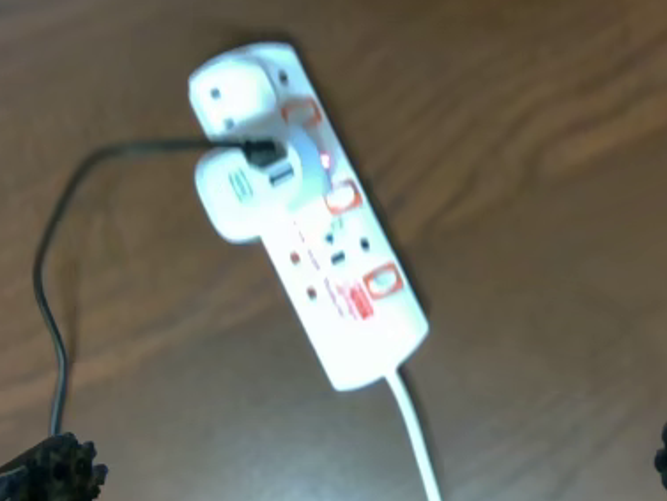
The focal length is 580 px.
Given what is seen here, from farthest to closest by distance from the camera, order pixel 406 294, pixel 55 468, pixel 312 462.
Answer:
pixel 312 462, pixel 406 294, pixel 55 468

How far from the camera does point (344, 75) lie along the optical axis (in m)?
0.358

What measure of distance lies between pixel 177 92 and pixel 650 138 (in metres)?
0.294

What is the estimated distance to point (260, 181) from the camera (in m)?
0.300

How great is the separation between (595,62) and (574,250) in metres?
0.116

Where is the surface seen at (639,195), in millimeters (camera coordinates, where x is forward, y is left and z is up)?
(340, -185, 33)

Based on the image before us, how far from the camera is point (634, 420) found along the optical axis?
1.098 feet

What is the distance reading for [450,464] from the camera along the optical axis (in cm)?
34.4

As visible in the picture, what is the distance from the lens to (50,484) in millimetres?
86

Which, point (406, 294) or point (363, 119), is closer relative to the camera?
point (406, 294)

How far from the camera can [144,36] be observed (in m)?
0.371

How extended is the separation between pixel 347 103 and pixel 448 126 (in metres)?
0.064

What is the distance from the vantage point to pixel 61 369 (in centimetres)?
36.7

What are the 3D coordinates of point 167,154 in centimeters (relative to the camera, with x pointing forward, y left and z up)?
(36.8, 10.5, 6.0)

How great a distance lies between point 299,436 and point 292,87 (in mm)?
210

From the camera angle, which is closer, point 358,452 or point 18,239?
point 358,452

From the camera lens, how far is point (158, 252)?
14.41 inches

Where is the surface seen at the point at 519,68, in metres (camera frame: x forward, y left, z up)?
(0.349, -0.114, 0.112)

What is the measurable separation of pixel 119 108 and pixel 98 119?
0.051 ft

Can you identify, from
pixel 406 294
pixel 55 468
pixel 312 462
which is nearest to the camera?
pixel 55 468

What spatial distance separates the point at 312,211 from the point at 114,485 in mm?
215

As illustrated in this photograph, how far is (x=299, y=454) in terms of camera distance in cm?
35.3
